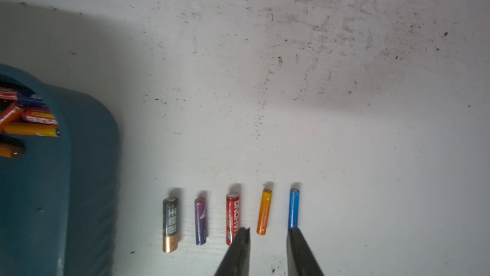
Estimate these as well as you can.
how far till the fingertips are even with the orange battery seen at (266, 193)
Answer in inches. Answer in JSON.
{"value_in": 3.2}
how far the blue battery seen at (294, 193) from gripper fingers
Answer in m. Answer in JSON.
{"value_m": 0.103}
